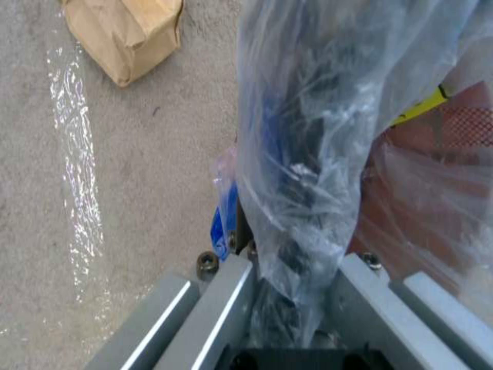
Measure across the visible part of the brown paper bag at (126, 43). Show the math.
Physical span ≈ 12.2 cm
Edges: (81, 43), (179, 43)
Span in the image = 179 − 81 = 98 px
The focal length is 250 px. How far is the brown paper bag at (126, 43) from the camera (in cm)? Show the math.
Depth = focal length × physical span / span in the image = 250 × 12.2 / 98 = 31.1 cm
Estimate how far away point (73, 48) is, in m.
0.331
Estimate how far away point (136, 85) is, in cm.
35.5
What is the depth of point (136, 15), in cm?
27.9
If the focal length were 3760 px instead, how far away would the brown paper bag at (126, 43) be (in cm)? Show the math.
Depth = focal length × physical span / span in the image = 3760 × 12.2 / 98 = 468.1 cm
